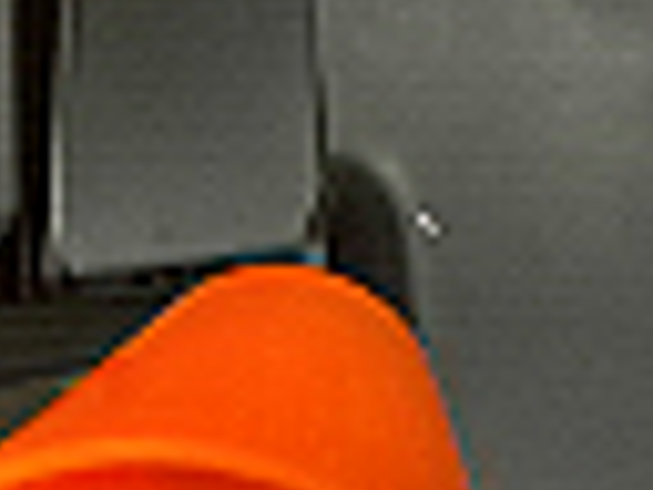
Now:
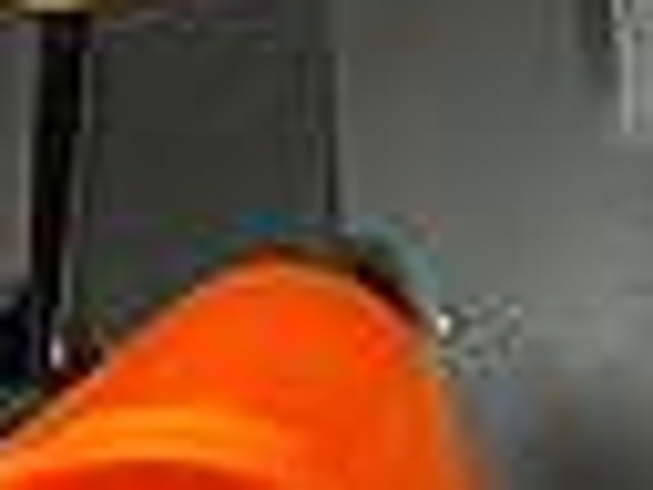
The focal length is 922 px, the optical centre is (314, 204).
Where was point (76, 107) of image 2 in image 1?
[53, 31]
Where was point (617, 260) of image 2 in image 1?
[600, 152]
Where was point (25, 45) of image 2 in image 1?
out of view
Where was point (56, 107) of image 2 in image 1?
[32, 32]
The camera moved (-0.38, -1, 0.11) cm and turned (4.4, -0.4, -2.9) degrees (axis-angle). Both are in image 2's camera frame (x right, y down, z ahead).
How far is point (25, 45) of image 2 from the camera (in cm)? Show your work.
Match in image 1: out of view, so can't triangulate
Estimated depth ~ 57.5 cm
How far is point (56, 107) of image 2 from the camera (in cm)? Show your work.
Match in image 1: (32, 32)
Lens distortion: small
Without the rotation = (32, 32) rotated by (-4.4, 0.4, 2.9) degrees = (49, 91)
Parallax in y = 91 - 107 = -16 px
Pixels from centre = 91 - 204 = -113 px
Depth = (focal length * move down - pixels from centre * move ahead) / parallax = (922 * (-1) - (-113) * 0.11) / (-16) = (-922 - (-12.43)) / (-16) = -909.57 / (-16) = 56.8 cm
